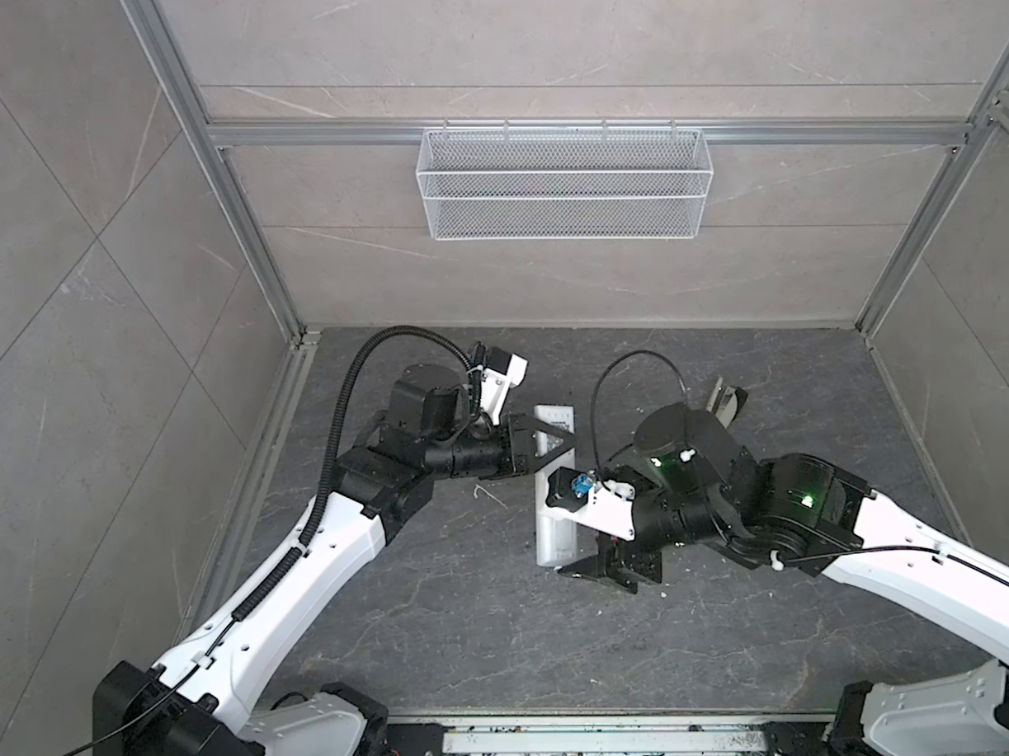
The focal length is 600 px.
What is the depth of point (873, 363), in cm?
123.3
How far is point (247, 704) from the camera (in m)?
0.426
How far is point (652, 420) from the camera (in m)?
0.513
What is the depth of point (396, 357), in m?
1.181
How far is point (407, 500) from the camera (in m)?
0.543
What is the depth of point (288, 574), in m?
0.465
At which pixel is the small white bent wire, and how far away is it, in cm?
(477, 486), 99.9 cm
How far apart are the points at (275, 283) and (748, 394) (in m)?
0.917
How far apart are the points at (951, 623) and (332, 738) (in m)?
0.563
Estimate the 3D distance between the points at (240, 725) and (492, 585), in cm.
49.1
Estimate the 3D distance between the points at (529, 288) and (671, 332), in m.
0.303
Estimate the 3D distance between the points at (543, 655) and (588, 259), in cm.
69.1
